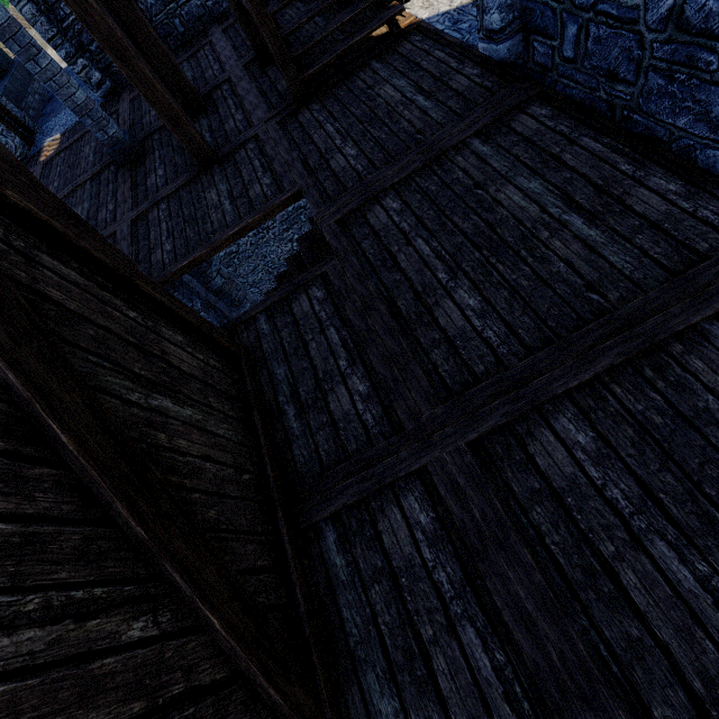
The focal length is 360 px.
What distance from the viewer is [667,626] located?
1.87 m

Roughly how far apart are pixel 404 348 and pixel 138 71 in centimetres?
537

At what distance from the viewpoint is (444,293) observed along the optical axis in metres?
3.28

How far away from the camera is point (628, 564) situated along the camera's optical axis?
2023 mm

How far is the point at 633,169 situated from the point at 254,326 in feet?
12.8

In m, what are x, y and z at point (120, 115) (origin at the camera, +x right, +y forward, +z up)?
(-6.13, 9.23, 6.28)

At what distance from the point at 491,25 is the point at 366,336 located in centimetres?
369

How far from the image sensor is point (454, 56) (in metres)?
4.89

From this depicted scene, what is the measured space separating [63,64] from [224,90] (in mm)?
14904

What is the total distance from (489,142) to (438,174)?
63 centimetres

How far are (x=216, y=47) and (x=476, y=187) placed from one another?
904 cm

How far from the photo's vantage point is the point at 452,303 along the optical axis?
3207 millimetres

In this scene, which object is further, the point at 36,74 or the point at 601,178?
the point at 36,74

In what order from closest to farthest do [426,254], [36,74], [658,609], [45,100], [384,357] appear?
[658,609] < [384,357] < [426,254] < [36,74] < [45,100]

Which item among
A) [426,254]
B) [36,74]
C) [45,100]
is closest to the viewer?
[426,254]

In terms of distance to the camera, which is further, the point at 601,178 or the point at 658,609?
the point at 601,178

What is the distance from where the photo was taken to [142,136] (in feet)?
26.1

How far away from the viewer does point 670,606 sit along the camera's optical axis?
6.21 feet

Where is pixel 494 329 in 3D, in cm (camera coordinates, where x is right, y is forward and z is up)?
(111, 295, 24)

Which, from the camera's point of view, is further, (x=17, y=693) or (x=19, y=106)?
(x=19, y=106)

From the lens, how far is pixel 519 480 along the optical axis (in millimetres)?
2400

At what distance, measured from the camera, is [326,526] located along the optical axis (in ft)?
8.98

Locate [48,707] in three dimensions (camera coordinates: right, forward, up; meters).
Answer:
(-0.94, 1.08, -1.05)
